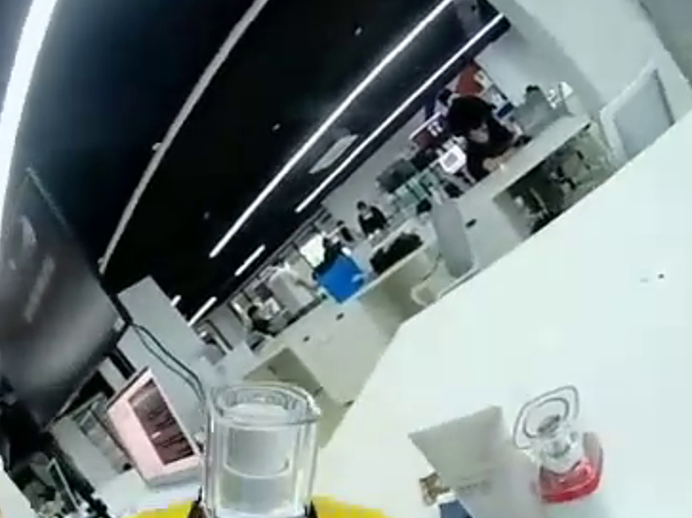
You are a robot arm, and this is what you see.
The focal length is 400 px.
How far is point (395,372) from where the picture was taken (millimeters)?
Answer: 948 mm
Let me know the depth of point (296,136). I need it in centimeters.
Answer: 470 cm
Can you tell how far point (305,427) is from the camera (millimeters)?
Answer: 91 mm
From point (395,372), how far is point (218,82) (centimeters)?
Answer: 286 cm
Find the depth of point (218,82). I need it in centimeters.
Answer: 295 cm
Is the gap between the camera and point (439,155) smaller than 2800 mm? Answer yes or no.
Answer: No
